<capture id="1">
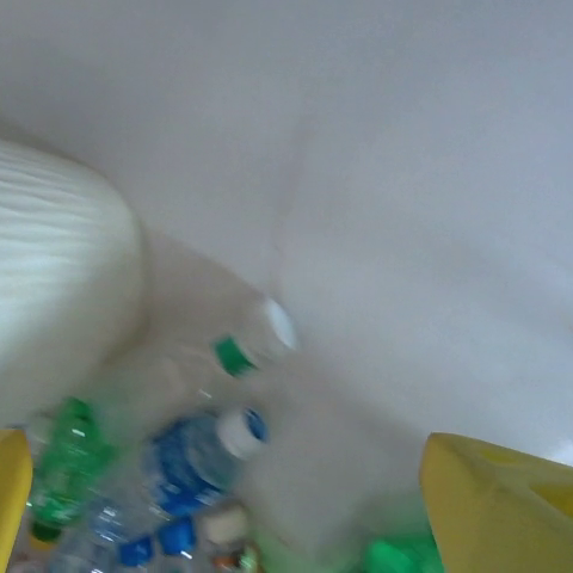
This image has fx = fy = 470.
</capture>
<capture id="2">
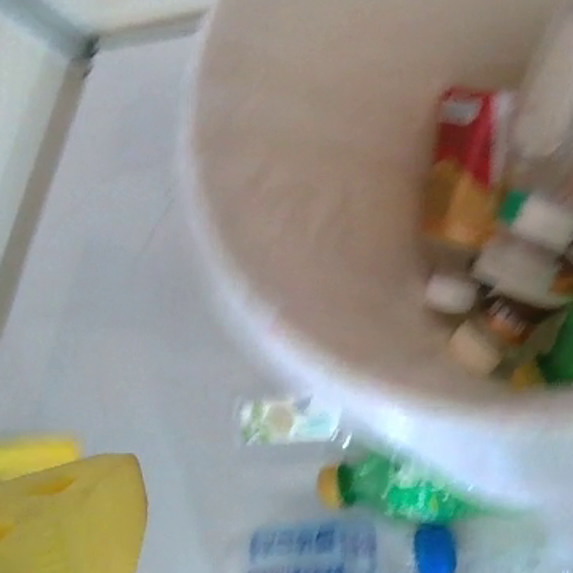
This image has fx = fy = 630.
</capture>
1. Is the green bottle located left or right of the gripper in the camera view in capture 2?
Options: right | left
right
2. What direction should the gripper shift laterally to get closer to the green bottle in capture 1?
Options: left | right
left
